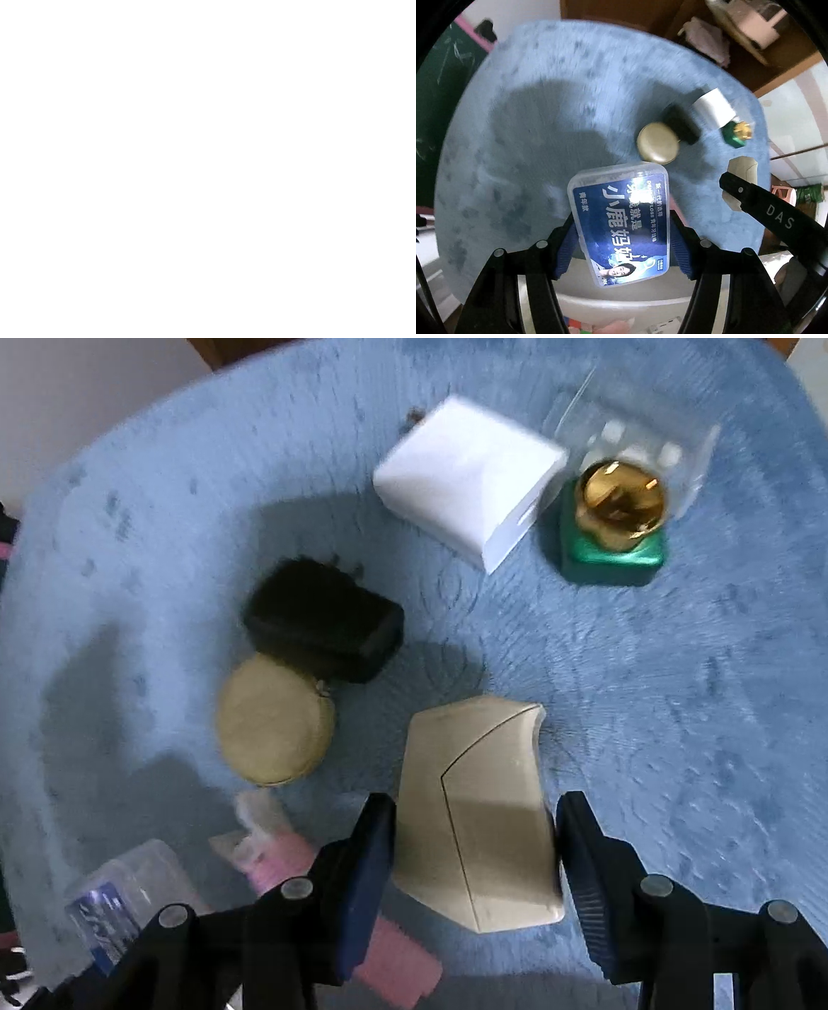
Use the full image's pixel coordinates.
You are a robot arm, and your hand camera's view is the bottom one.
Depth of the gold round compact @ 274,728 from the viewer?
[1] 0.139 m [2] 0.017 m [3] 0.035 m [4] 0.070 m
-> 1
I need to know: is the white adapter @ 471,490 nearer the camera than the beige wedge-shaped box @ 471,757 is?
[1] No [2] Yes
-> 1
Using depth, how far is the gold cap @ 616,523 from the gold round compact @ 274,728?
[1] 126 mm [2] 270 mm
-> 1
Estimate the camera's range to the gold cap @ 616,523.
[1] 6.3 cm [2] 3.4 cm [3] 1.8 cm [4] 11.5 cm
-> 4
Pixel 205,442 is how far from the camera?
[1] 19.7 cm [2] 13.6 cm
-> 1
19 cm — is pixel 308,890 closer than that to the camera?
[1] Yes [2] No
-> 1
